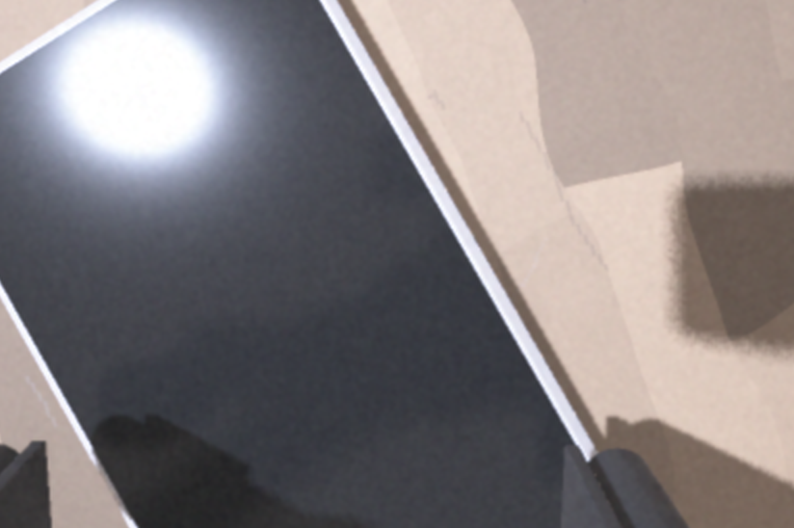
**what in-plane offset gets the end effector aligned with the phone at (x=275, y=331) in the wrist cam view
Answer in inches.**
0.2 in to the left / 0.7 in up.

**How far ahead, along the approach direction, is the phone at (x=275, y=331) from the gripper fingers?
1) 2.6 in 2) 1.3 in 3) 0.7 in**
3

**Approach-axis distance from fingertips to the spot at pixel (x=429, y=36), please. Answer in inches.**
1.2 in.

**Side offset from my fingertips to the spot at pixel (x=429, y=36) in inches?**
0.7 in to the right.

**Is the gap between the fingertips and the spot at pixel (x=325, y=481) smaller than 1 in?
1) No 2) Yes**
2

